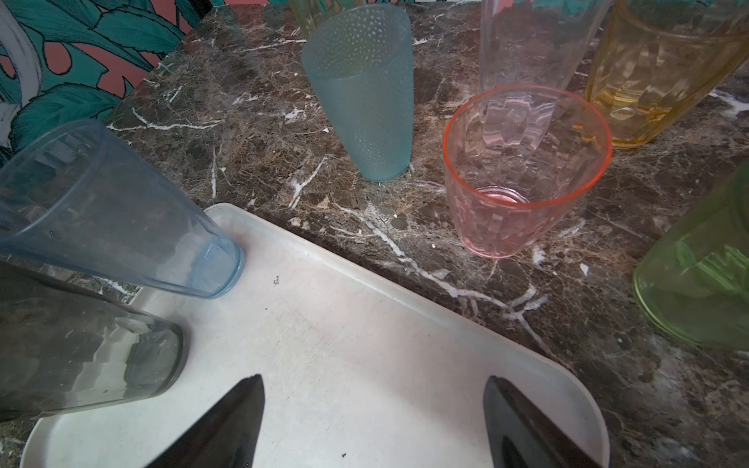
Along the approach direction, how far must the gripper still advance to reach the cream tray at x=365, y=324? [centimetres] 10.0cm
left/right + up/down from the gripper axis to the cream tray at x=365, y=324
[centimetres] left: 0.2cm and down: 6.3cm
